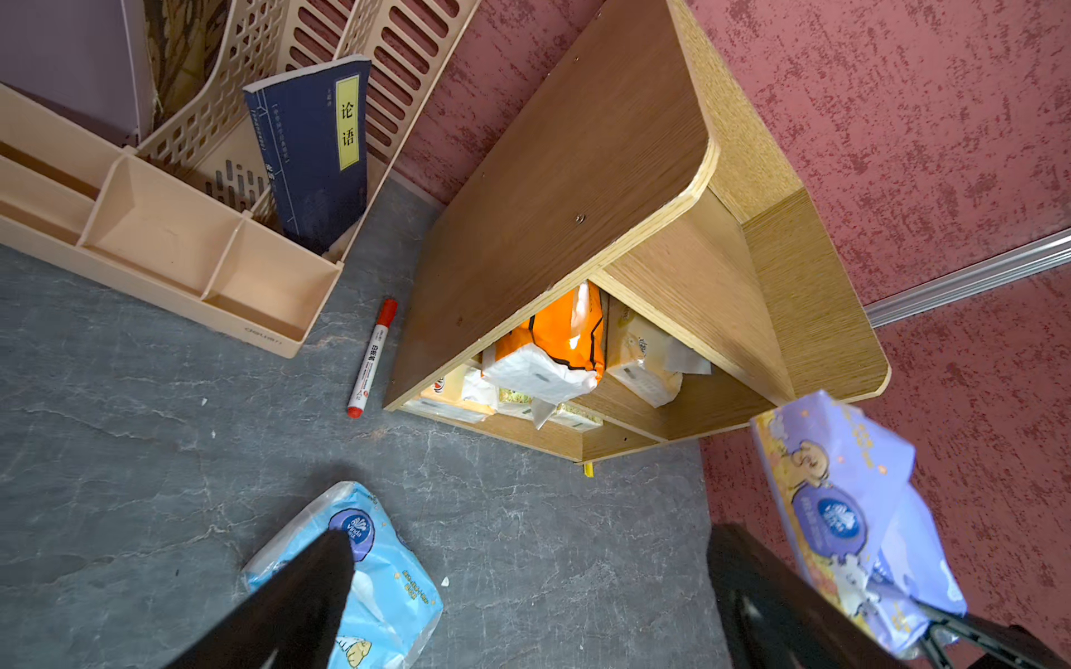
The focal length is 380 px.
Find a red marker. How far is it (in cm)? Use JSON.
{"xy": [358, 398], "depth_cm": 40.7}
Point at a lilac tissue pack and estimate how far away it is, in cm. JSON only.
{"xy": [860, 531], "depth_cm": 22.3}
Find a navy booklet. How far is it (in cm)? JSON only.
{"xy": [307, 105], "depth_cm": 33.7}
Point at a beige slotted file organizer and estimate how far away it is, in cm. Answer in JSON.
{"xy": [98, 210], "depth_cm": 28.4}
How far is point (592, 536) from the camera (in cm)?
57.1
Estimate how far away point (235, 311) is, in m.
0.37
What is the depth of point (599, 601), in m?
0.54
